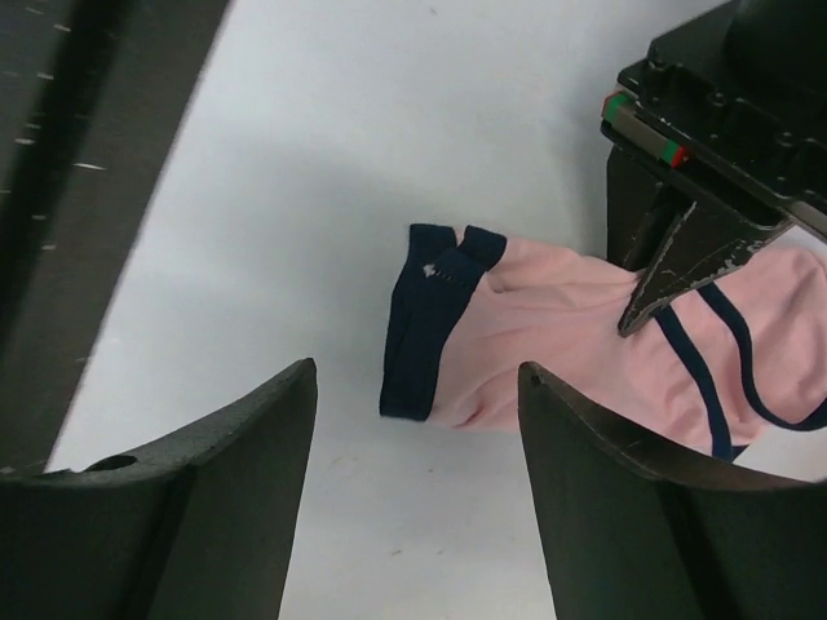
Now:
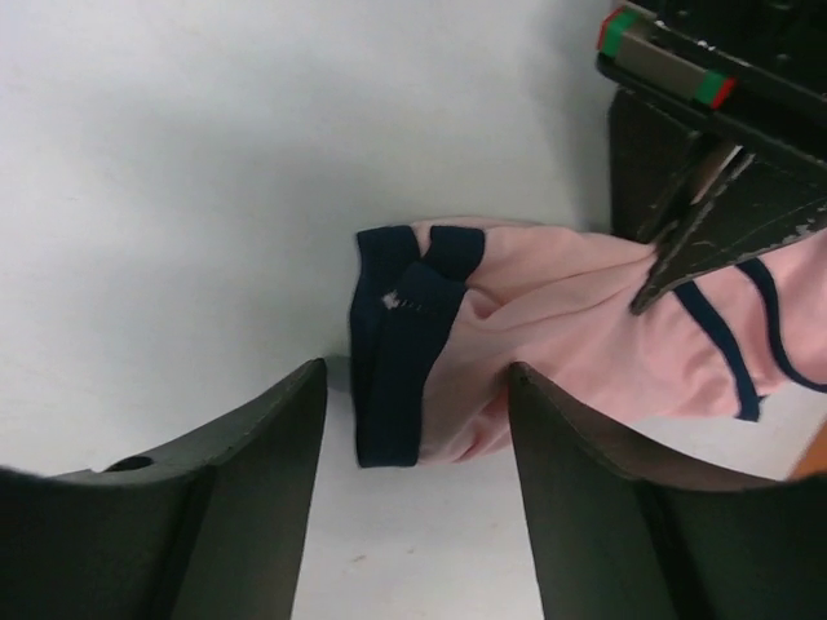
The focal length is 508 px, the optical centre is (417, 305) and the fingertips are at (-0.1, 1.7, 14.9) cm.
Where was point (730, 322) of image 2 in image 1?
[709, 362]
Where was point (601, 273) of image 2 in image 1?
[592, 286]
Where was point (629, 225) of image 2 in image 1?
[618, 254]
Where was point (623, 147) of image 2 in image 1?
[615, 190]
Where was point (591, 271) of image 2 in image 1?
[584, 283]
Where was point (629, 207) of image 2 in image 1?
[619, 240]
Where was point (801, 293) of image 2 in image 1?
[773, 344]
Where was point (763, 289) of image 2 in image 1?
[738, 337]
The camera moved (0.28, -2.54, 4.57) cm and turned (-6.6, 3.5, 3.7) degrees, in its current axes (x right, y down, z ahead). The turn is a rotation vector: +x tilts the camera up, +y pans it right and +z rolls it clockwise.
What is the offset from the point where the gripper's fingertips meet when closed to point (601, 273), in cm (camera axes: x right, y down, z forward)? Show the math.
Match in image 1: (592, 286)
Lens distortion: small
Without the rotation = (592, 286) rotated by (6.6, -3.5, -3.7) degrees = (556, 218)
Parallax in y = 218 - 273 = -55 px
Pixels from centre = 218 - 305 = -87 px
Depth = (focal length × move down - pixels from centre × move ahead) / parallax = (508 × (-2.54) - (-87) × 4.57) / (-55) = (-1290.32 - (-397.59)) / (-55) = -892.73 / (-55) = 16.2 cm
Right of the camera = (x - centre x) × depth / focal length = (601 - 417) × 16.2 / 508 = 5.9 cm
Down from the camera = (y - centre y) × depth / focal length = (273 - 305) × 16.2 / 508 = -1.0 cm
Offset = (right, down, depth) - fingertips = (5.9, -1.0, 16.2) - (-0.1, 1.7, 14.9) = (6.0, -2.7, 1.3) cm
Would the fingertips close on that exact spot? no
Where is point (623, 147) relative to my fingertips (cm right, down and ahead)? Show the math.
Match in image 1: (615, 190)
Lens distortion: small
Without the rotation = (615, 190) rotated by (6.6, -3.5, -3.7) degrees = (576, 118)
Parallax in x = 576 - 623 = -47 px
Pixels from centre = 576 - 417 = 159 px
Depth = (focal length × move right - pixels from centre × move ahead) / parallax = (508 × 0.28 - 159 × 4.57) / (-47) = (142.24 - 726.63) / (-47) = -584.39 / (-47) = 12.4 cm
Right of the camera = (x - centre x) × depth / focal length = (623 - 417) × 12.4 / 508 = 5.0 cm
Down from the camera = (y - centre y) × depth / focal length = (147 - 305) × 12.4 / 508 = -3.9 cm
Offset = (right, down, depth) - fingertips = (5.0, -3.9, 12.4) - (-0.1, 1.7, 14.9) = (5.1, -5.6, -2.5) cm
Would the fingertips close on that exact spot? no
